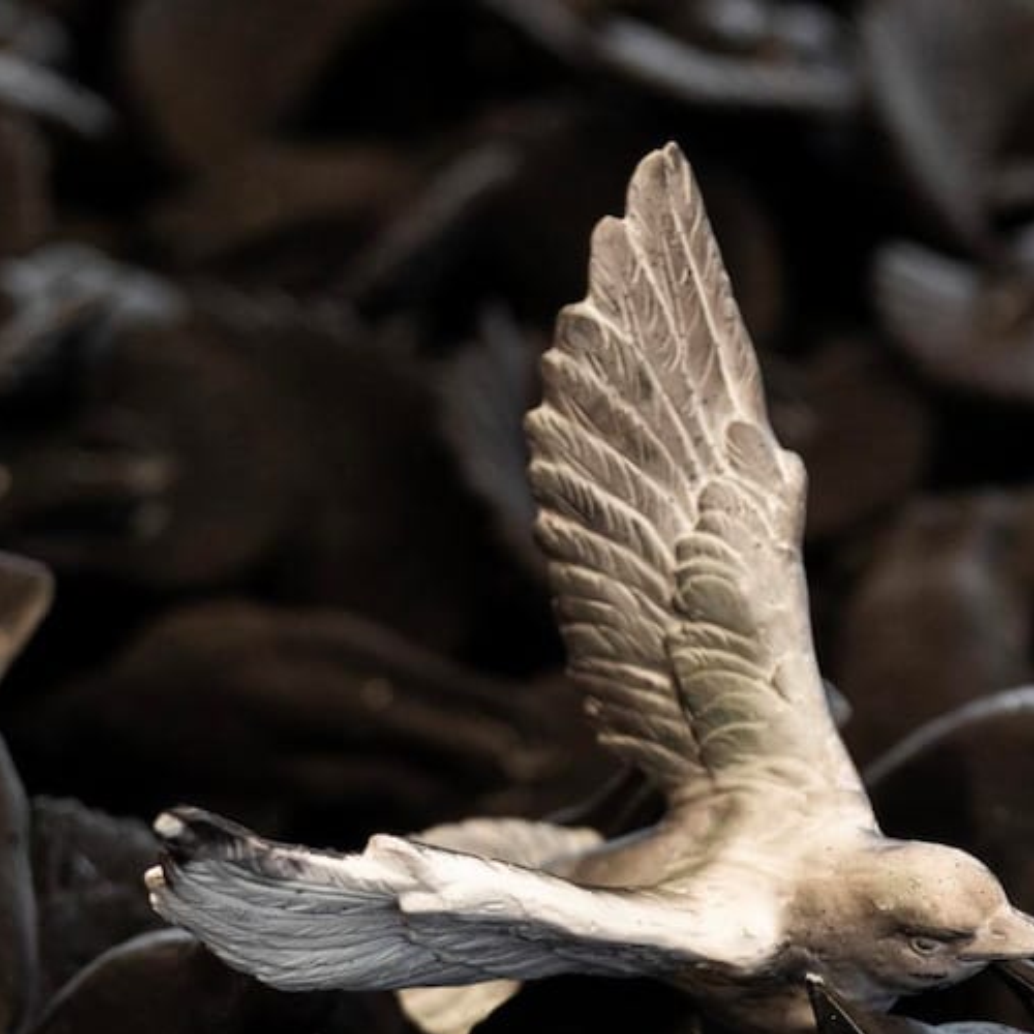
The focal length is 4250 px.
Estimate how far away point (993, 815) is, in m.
0.791
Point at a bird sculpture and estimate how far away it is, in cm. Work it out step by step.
Location: (660, 700)
Edges: (594, 972), (685, 162)
Size in pixels = sqrt((685 - 594)**2 + (972 - 162)**2) = 815 px
Actual size ~ 13.5 cm
Distance from the camera = focal length * actual size / size in pixels = 4250 * 13.5 / 815 = 70.4 cm
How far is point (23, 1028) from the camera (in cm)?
76.6
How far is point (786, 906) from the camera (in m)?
0.683
